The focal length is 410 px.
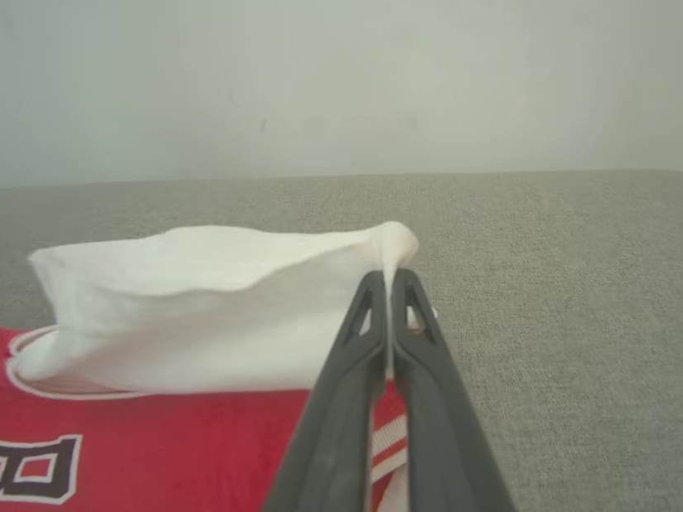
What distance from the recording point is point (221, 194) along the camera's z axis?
1.185 feet

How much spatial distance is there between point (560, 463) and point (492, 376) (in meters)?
0.044

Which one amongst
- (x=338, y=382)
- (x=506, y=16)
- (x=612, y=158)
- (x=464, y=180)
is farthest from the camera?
(x=612, y=158)

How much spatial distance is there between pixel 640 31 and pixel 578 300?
362mm

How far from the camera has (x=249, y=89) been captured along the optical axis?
488mm

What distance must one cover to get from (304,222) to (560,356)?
7.57 inches

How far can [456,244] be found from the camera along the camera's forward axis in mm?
258

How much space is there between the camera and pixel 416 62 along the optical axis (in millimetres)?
439

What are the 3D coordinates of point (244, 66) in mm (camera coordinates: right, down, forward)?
(-105, -210, 475)

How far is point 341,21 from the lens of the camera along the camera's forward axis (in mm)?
432

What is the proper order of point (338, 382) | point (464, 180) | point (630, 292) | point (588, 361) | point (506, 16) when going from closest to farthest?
point (338, 382) → point (588, 361) → point (630, 292) → point (464, 180) → point (506, 16)

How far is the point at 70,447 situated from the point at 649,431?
0.753 feet

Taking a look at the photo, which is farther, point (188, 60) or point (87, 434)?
point (188, 60)

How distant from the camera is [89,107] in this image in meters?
0.533

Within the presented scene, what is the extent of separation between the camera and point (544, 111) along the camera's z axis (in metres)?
0.440

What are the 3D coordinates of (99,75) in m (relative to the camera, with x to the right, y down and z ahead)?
(-0.274, -0.206, 0.509)

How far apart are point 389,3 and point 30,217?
1.236 feet

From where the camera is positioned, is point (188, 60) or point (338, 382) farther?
point (188, 60)

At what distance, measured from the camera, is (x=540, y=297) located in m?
0.208

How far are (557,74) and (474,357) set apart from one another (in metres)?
0.384

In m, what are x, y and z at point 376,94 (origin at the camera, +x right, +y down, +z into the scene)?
(0.041, -0.185, 0.465)

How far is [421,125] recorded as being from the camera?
1.556 ft
